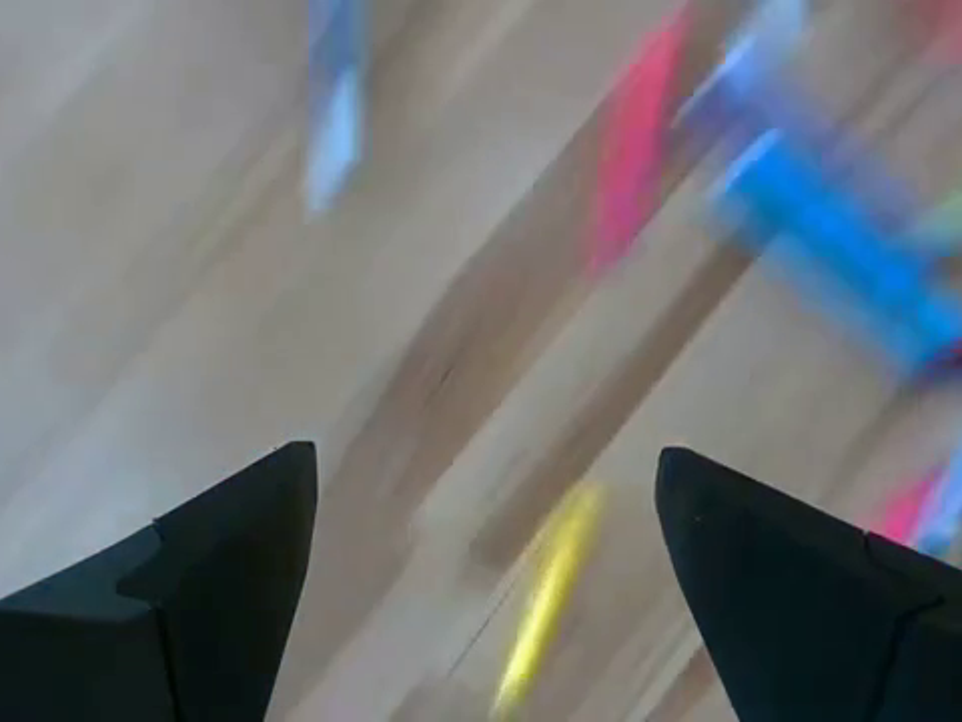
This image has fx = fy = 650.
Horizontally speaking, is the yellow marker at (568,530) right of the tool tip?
yes
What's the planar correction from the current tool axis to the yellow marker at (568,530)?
37 millimetres to the right, 84 millimetres down
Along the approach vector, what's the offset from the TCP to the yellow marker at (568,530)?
110 millimetres
